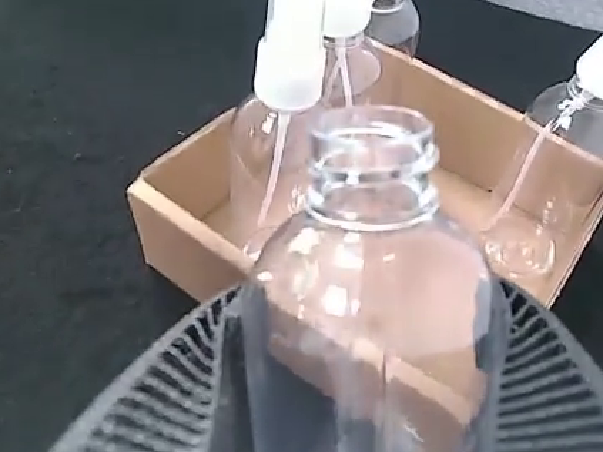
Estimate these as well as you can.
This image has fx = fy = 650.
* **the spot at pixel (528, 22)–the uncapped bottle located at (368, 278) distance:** 14.4in
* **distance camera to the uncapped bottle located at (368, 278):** 3.9in
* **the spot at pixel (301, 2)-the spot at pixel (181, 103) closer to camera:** the spot at pixel (301, 2)
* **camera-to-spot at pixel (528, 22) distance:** 16.0in
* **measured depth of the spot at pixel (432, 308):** 3.9in
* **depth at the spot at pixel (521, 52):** 15.3in
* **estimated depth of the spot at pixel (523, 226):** 12.0in
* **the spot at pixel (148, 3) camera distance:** 15.9in
